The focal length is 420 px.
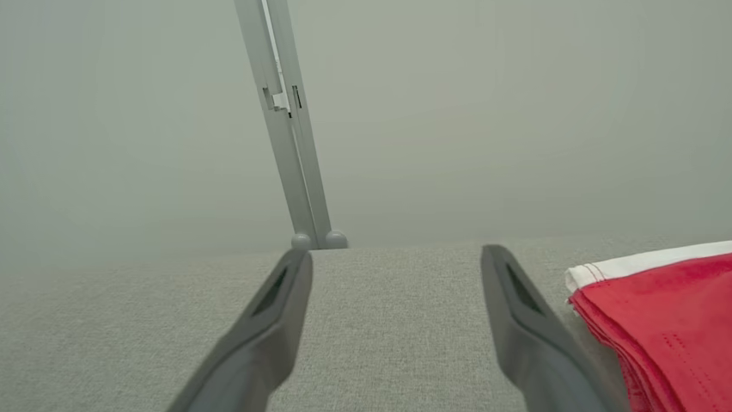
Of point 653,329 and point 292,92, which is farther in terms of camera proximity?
point 292,92

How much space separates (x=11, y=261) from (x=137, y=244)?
0.341 metres

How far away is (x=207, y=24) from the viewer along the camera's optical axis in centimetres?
67.2

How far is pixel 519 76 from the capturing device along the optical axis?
62.1 centimetres

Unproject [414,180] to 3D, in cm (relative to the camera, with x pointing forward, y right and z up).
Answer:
(71.4, 8.3, 4.2)

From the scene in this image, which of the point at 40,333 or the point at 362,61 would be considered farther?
the point at 362,61

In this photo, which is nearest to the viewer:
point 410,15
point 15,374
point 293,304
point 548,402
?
point 548,402

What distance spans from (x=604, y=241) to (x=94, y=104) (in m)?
0.820

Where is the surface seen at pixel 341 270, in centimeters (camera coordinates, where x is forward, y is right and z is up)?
(42.0, -2.3, -6.5)

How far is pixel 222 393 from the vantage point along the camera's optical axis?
2.77 inches

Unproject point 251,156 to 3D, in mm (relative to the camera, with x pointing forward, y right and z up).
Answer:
(750, -198, 84)

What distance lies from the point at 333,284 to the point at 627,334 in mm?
246

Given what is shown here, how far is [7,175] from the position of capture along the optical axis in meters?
0.856

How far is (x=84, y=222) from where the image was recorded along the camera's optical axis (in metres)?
0.871

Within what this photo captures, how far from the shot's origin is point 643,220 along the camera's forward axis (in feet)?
2.204

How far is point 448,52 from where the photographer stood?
2.054ft

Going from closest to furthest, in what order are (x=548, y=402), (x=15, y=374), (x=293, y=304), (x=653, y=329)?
(x=548, y=402) < (x=293, y=304) < (x=653, y=329) < (x=15, y=374)

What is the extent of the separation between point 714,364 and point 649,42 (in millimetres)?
543

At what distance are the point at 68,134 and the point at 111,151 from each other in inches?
3.38

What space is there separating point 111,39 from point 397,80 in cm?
47.1

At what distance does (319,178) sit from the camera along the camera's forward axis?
0.746 m

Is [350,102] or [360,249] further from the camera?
[350,102]

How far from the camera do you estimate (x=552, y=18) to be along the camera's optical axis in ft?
1.917
